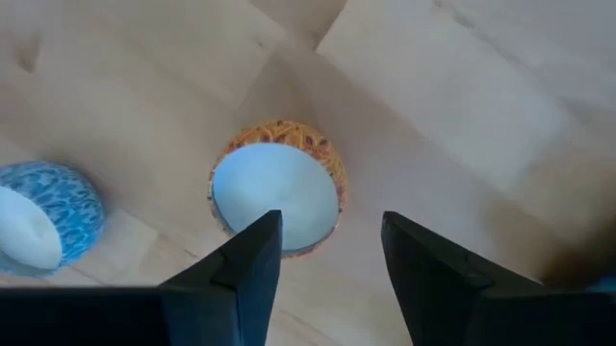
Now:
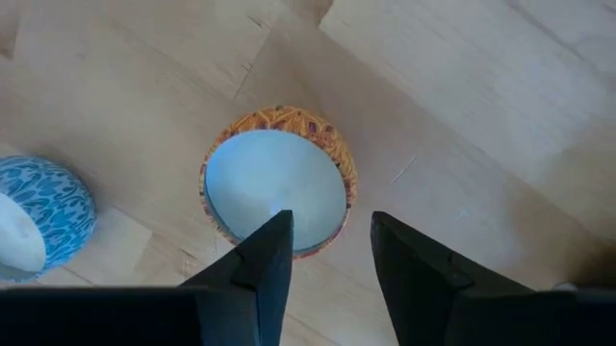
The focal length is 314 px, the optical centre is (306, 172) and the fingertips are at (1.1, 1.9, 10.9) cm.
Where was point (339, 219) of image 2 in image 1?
[331, 222]
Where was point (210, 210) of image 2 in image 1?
[216, 213]
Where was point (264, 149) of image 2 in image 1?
[266, 159]
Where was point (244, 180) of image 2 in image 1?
[249, 186]
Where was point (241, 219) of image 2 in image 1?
[244, 222]
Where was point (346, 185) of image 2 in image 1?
[338, 191]
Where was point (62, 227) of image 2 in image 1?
[77, 227]
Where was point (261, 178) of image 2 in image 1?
[263, 185]
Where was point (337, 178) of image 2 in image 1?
[330, 186]
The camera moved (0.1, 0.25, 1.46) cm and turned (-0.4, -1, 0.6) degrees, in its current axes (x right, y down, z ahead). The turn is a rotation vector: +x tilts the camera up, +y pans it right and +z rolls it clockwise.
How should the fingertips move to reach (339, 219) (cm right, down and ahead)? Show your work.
Match in image 1: (331, 222)
Lens distortion: small
Without the rotation = (331, 222) rotated by (0.4, 1, -0.6) degrees = (337, 220)
Disparity in x = 337 - 339 = -2 px, too small to triangulate
Depth ~ 12.0 cm
Right of the camera = (x - centre x) * depth / focal length = (339 - 306) * 12.0 / 314 = 1.3 cm
Down from the camera = (y - centre y) * depth / focal length = (219 - 172) * 12.0 / 314 = 1.8 cm
From the fingertips = (right, down, depth) - fingertips = (1.3, 1.8, 12.0) - (1.1, 1.9, 10.9) = (0.2, -0.1, 1.1) cm
Between the fingers? maybe
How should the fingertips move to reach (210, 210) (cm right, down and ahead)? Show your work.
Match in image 1: (216, 213)
Lens distortion: small
Without the rotation = (216, 213) rotated by (0.4, 1, -0.6) degrees = (222, 211)
Disparity in x = 222 - 210 = 12 px
Pixels from centre = 222 - 306 = -84 px
Depth = (focal length * move right - pixels from centre * move ahead) / disparity = (314 * 0.1 - (-84) * 1.46) / 12 = (31.4 - (-122.64)) / 12 = 154.04 / 12 = 12.8 cm
Right of the camera = (x - centre x) * depth / focal length = (210 - 306) * 12.8 / 314 = -3.9 cm
Down from the camera = (y - centre y) * depth / focal length = (210 - 172) * 12.8 / 314 = 1.5 cm
From the fingertips = (right, down, depth) - fingertips = (-3.9, 1.5, 12.8) - (1.1, 1.9, 10.9) = (-5.0, -0.4, 1.9) cm
Between the fingers? no
